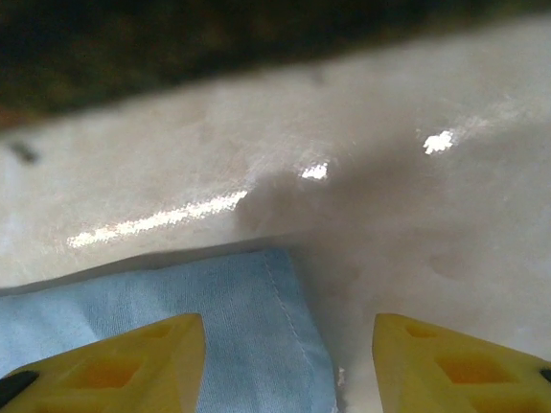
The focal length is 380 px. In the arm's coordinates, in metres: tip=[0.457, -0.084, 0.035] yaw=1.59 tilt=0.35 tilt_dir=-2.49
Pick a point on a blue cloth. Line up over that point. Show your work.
Blue cloth: pixel (268, 363)
Spot straight below the gripper: (299, 306)
Gap right in the image ≈ -0.008 m
Gap up in the image ≈ -0.018 m
Image right, in the arm's axes = (cos(yaw), sin(yaw)) = (cos(1.59), sin(1.59)) = (-0.019, 1.000)
Image up, in the arm's axes = (-sin(yaw), cos(yaw)) = (-1.000, -0.019)
Move = gap right × image right + gap up × image up = -0.008 × (-0.019, 1.000) + (-0.018) × (-1.000, -0.019) = (0.018, -0.008) m
Goal = tip + move = (0.457, -0.084) + (0.018, -0.008) = (0.475, -0.092) m
Length of the move = √(0.018² + (-0.008)²) = 0.01970 m
Already lined up (within 0.02 m)? 0.01970 < 0.02, so yes
